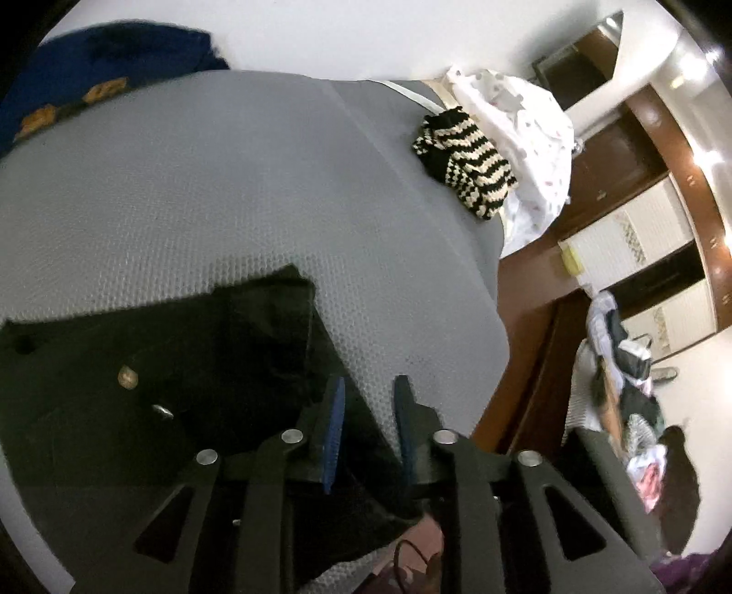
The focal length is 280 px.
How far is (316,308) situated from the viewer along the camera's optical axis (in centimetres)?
21.6

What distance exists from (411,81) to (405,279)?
2.048 ft

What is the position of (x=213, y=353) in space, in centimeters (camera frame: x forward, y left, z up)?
(14.9, 9.1, -2.5)

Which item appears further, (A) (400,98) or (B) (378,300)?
(A) (400,98)

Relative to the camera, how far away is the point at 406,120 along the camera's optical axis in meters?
0.53

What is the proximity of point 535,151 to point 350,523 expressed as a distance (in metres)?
1.01

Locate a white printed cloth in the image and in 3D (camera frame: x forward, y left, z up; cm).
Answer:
(525, 136), at (66.2, -50.5, 55.3)

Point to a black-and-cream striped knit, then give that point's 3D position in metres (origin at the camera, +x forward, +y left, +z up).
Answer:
(462,165), at (0.510, -0.201, 0.306)

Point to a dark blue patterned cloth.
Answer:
(105, 73)

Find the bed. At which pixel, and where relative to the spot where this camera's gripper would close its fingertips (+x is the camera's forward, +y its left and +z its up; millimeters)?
[192, 182], offset (63, 152, 147)

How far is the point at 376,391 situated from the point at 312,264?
0.380 feet

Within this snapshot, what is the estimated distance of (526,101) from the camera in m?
0.63

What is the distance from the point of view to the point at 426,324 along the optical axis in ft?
0.90

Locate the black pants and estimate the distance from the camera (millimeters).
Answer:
(151, 365), 125 millimeters

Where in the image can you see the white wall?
[343,36]

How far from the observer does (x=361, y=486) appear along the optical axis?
0.477 feet

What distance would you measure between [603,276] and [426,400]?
11.549 ft

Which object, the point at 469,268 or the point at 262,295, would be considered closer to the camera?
the point at 262,295

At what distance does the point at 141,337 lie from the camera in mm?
132

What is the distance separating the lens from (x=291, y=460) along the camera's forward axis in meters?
0.07

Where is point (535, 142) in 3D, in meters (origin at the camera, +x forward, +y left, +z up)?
(0.681, -0.553, 0.554)

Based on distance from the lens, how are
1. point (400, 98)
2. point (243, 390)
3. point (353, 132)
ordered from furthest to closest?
point (400, 98) → point (353, 132) → point (243, 390)

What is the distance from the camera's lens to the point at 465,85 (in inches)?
23.39
